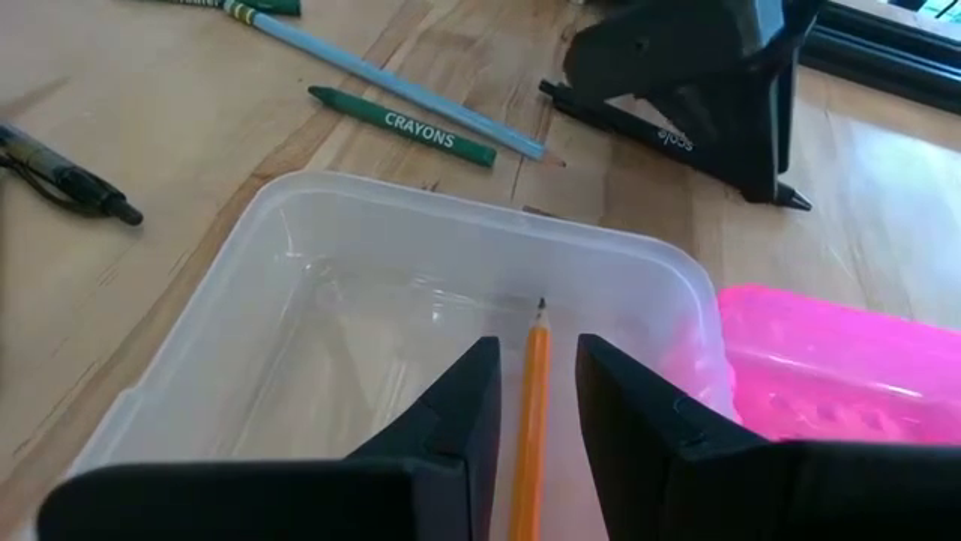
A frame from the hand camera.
Prompt: If a grasp were aimed at the exact centre of this view, on which side of the supply box at column 301, row 226 would the gripper close, right or left?
Response: Right

Prompt: If the camera turned away from the supply box at column 301, row 226 by mistake, from which edge of the view would the supply box at column 301, row 226 leave, left or right?
Response: Left

Prompt: Suppose the lens is sharp at the distance of the blue pencil at column 406, row 90. Is the orange pencil at column 529, row 406 blurry from being in front of the focus or behind the focus?
Response: In front of the focus

Prompt: Going to the blue pencil at column 406, row 90 and then back again, does the gripper move leftward first, in the camera's view?
Response: Yes

